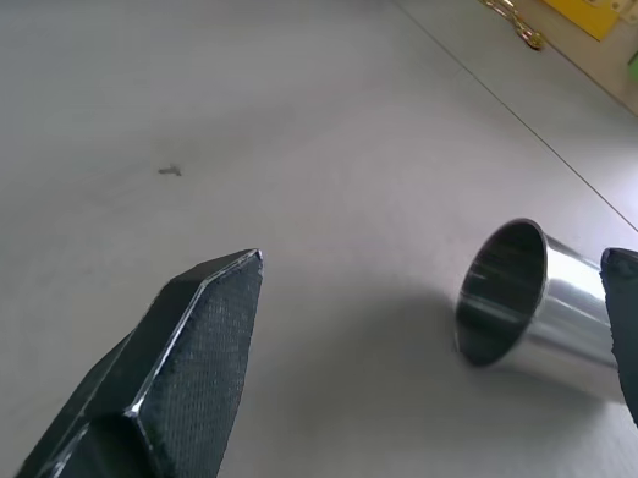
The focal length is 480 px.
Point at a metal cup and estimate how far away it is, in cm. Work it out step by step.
Position in the image: (537, 311)
Endpoints: (534, 374), (566, 247)
Size in pixels = sqrt((566 - 534)^2 + (374 - 247)^2) = 131 px
Physical size ≈ 4.7 cm
Depth = focal length * physical size / size in pixels = 480 * 4.7 / 131 = 17.2 cm
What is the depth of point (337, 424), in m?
0.16
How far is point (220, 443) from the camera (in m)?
0.08
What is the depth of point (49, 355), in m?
0.14
